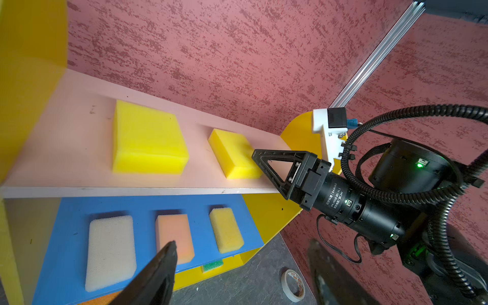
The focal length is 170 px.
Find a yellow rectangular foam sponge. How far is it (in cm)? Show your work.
Pixel: (229, 239)
Edge pixels: (214, 232), (237, 225)
Apparent size = sqrt((237 - 214)**2 + (232 - 225)**2) = 24 px
Physical size ~ 7.1 cm
Depth = focal length * physical size / apparent size = 170 * 7.1 / 24 = 50.3 cm
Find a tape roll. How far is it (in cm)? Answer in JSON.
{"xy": [288, 273], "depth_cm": 66.9}
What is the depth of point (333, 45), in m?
0.532
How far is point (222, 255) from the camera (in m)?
0.452
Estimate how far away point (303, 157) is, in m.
0.223
